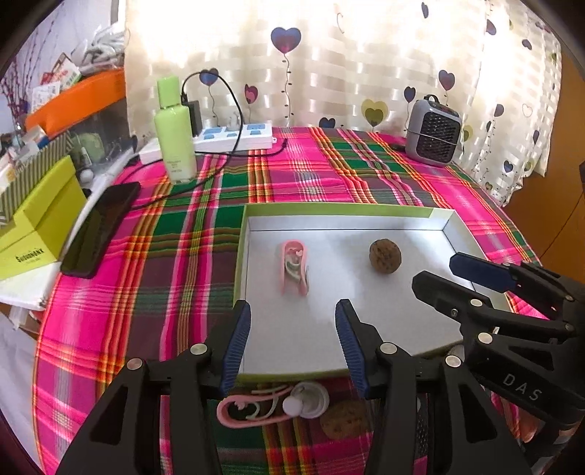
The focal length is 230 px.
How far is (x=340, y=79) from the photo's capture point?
0.401m

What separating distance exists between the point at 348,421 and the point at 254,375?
0.205 feet

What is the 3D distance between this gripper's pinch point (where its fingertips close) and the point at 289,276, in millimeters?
49

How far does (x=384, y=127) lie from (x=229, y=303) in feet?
1.845

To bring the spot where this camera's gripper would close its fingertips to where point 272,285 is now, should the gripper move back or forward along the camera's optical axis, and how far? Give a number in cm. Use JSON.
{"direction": "forward", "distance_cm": 5.3}

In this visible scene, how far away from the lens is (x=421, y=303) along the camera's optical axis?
17.6 centimetres

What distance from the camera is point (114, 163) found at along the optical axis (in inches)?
14.04

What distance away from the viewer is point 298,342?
154 millimetres

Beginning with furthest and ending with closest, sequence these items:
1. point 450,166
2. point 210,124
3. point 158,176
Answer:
point 210,124, point 450,166, point 158,176

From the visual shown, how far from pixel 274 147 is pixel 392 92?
35.6 cm

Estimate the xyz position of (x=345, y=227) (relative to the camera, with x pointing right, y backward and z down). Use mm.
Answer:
(55, -228, -22)

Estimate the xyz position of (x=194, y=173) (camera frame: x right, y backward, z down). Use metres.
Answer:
(-0.140, -0.287, -0.108)

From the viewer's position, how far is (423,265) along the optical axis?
0.205 m

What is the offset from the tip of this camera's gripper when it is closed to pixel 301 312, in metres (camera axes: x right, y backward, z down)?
(0.007, -0.039, 0.015)

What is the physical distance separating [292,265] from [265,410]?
4.40 inches

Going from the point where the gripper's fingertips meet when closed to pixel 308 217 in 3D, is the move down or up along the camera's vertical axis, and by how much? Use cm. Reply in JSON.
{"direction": "up", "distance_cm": 6.4}

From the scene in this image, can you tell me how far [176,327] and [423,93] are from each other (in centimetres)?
69.7

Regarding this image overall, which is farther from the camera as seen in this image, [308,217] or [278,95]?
[278,95]

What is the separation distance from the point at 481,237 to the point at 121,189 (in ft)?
1.741

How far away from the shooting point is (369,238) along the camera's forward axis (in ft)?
0.736

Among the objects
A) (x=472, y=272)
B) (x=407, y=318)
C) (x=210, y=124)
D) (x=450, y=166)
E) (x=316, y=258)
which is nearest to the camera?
(x=472, y=272)

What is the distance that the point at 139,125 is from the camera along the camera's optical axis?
376 millimetres

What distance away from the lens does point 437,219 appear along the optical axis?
0.227 m

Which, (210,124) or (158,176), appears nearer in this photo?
(158,176)

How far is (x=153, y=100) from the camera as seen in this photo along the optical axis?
359mm

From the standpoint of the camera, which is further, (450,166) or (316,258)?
(450,166)

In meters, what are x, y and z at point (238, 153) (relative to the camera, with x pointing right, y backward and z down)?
(-0.092, -0.349, -0.161)
